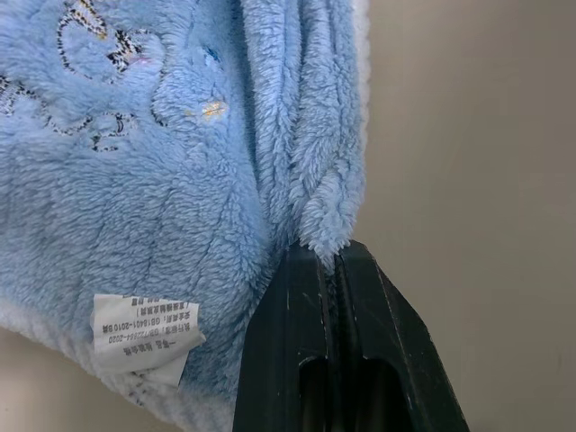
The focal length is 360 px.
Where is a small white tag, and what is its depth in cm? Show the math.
Pixel: (145, 336)
Endpoints: (94, 336), (197, 345)
Size in pixels = sqrt((197 - 94)^2 + (345 - 336)^2) = 103 px
Physical size: about 2.3 cm
Depth = focal length * physical size / size in pixels = 360 * 2.3 / 103 = 8.0 cm
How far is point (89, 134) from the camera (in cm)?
8.3
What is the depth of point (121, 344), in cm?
7.8
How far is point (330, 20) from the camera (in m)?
0.10
